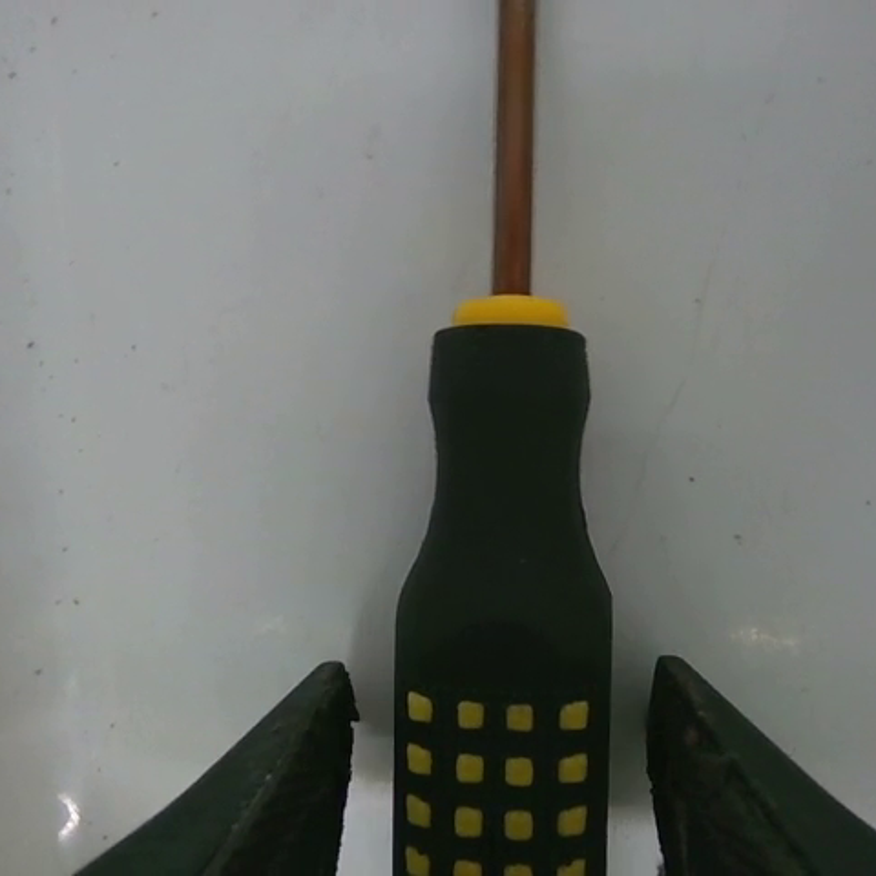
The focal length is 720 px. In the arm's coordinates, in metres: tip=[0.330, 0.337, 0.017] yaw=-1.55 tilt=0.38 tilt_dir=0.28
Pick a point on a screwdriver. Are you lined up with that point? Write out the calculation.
Screwdriver: pixel (502, 619)
Going straight down, the gripper lands at: (502, 699)
Error right in the picture: about 0.002 m
Error up in the picture: about 0.017 m
Picture right, in the arm's axes = (cos(yaw), sin(yaw)) = (cos(-1.55), sin(-1.55)) = (0.021, -1.000)
Picture up, in the arm's axes = (-sin(yaw), cos(yaw)) = (1.000, 0.021)
Move = error right * picture right + error up * picture up = 0.002 * (0.021, -1.000) + 0.017 * (1.000, 0.021) = (0.017, -0.002) m
New position = tip + move = (0.330, 0.337) + (0.017, -0.002) = (0.347, 0.335) m
Distance to move = sqrt(0.017^2 + (-0.002)^2) = 0.017 m
Lined up (within 0.02 m)? 0.017 < 0.02, so yes
